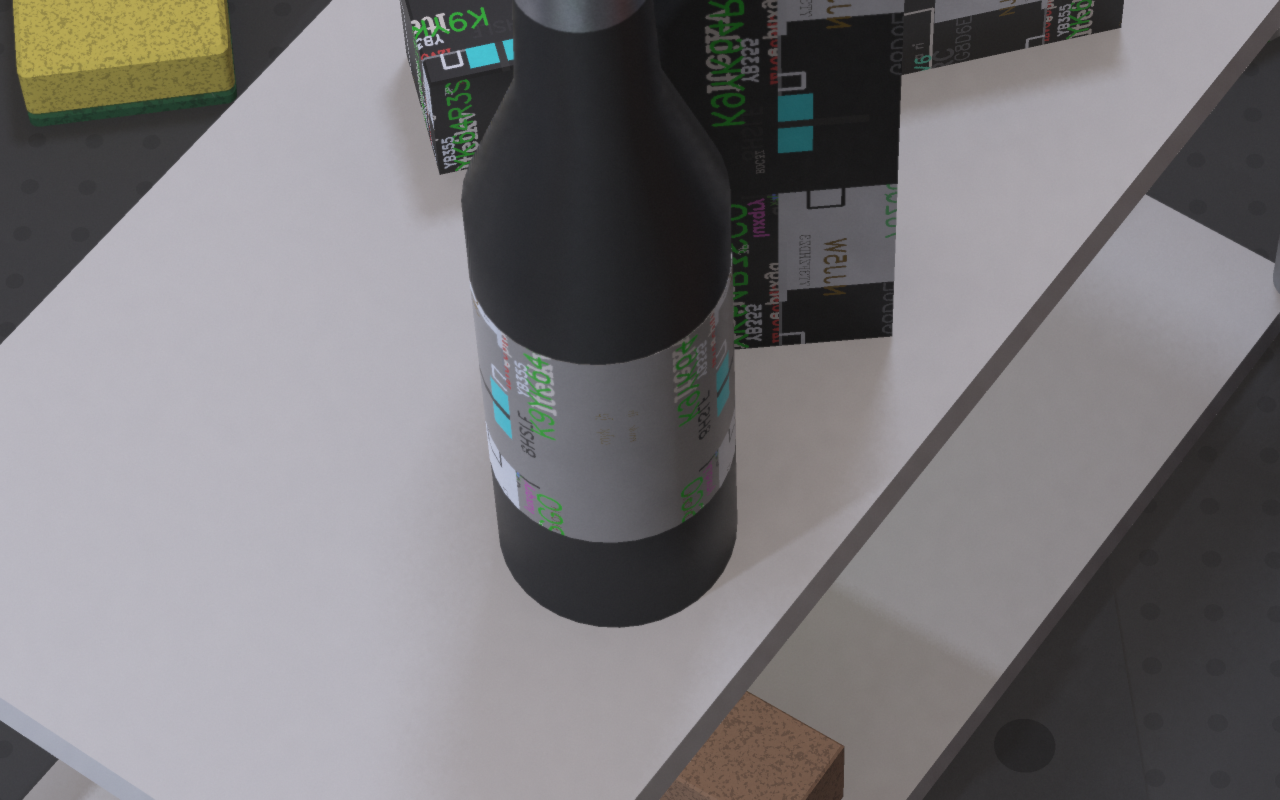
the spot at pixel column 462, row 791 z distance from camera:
98 cm
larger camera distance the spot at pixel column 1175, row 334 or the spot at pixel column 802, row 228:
The spot at pixel column 1175, row 334
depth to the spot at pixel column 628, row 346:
90 cm
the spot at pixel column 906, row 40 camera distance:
108 cm
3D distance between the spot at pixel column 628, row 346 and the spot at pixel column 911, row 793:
33 cm
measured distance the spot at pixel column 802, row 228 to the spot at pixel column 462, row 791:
16 cm
